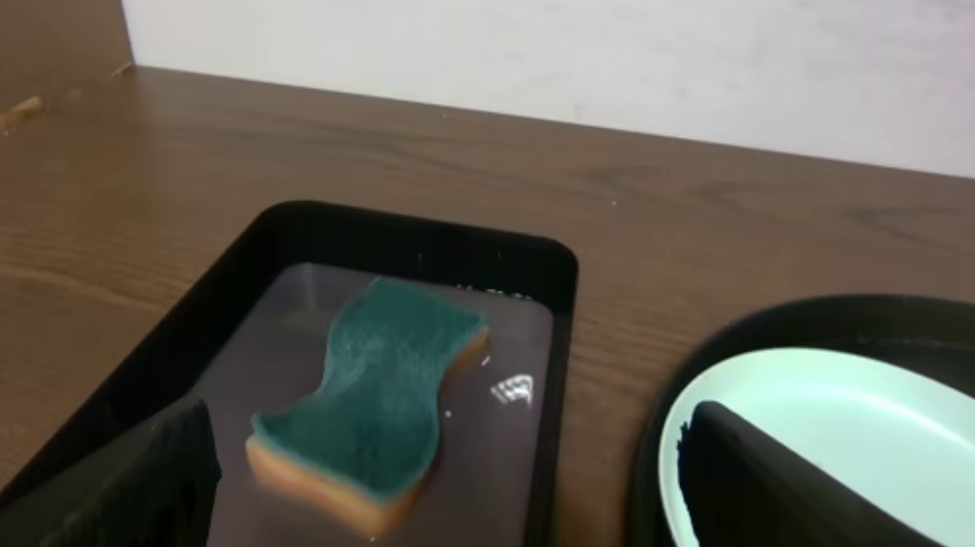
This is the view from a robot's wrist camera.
> quick check: the green sponge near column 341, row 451 left or right of the tool tip
left
> Could you estimate how far the black tray near column 964, row 343 is from the fingertips of the gripper? Give it in centimeters.
around 38.3 cm
> How far into the scene is the green sponge, counting from the camera? Give it in centimeters.
around 25.0 cm
